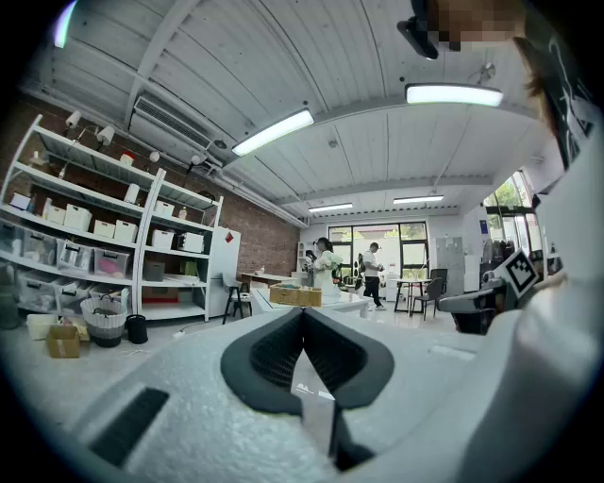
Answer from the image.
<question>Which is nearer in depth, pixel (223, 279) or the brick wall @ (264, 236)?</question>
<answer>Pixel (223, 279) is closest.</answer>
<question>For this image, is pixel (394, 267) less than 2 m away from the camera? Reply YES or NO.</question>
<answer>NO</answer>
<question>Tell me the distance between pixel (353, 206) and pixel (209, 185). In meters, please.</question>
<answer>Roughly 4.00 m.</answer>
